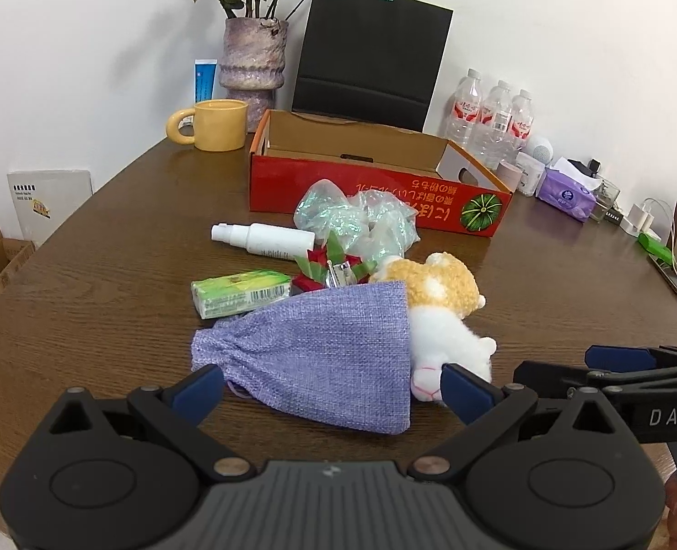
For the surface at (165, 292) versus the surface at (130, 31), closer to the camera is the surface at (165, 292).
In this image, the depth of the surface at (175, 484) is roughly 4.8 cm.
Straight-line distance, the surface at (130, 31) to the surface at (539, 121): 103.2 cm.
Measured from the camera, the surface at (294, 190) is 37.0 cm away.
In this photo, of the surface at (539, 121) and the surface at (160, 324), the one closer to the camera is the surface at (160, 324).
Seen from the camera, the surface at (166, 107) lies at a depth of 67.9 cm.
